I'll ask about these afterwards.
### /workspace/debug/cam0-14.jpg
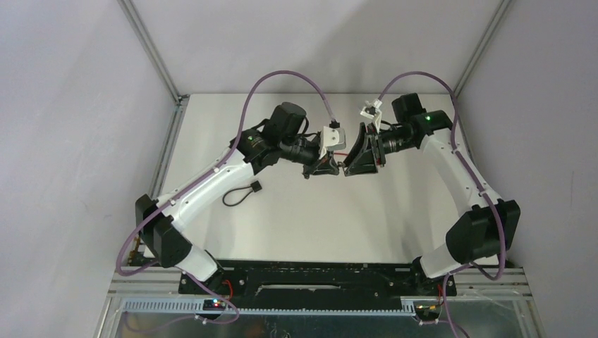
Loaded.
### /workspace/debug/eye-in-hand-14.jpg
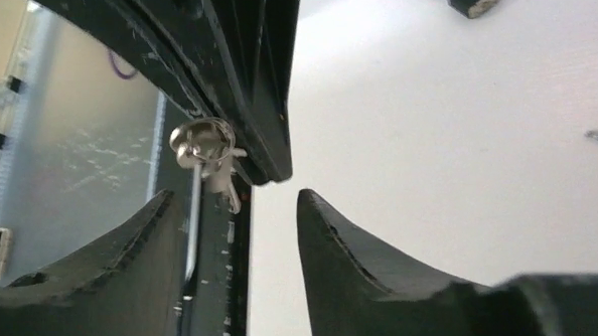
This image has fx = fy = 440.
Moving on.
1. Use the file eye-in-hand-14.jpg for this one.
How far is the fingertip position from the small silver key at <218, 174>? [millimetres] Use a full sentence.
The gap between the jaw tips and the small silver key at <218, 174> is about 11mm.
